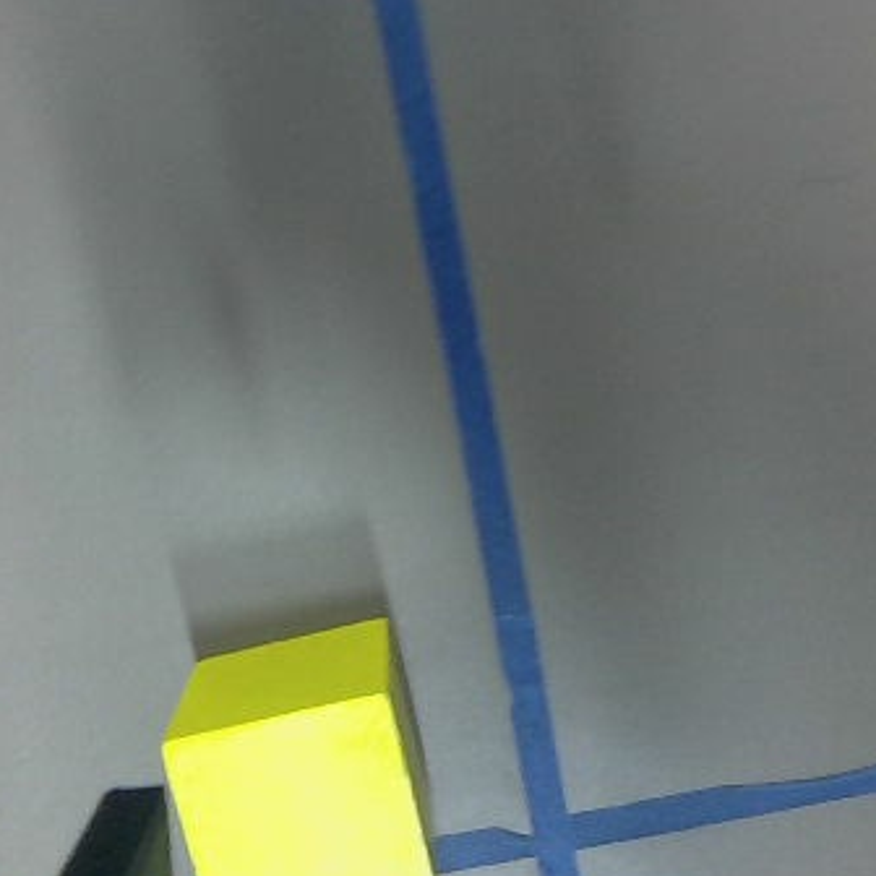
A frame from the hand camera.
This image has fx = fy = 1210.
> How far apart are the fingertips and the block?
roughly 11.4 cm
